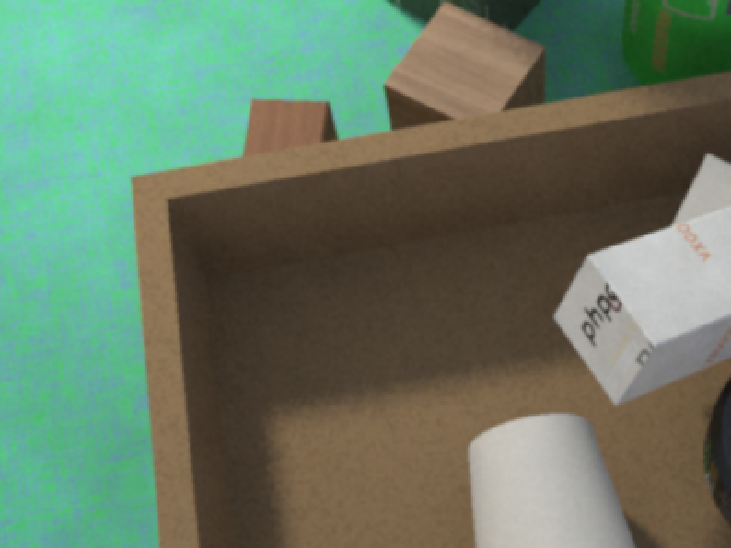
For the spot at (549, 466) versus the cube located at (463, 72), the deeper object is the cube located at (463, 72).
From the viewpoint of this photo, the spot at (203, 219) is 57 centimetres away.
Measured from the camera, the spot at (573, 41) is 66 centimetres away.
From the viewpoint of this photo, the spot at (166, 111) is 67 centimetres away.
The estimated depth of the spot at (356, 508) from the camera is 56 centimetres.
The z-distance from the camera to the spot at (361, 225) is 60 centimetres.
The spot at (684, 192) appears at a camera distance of 61 centimetres.
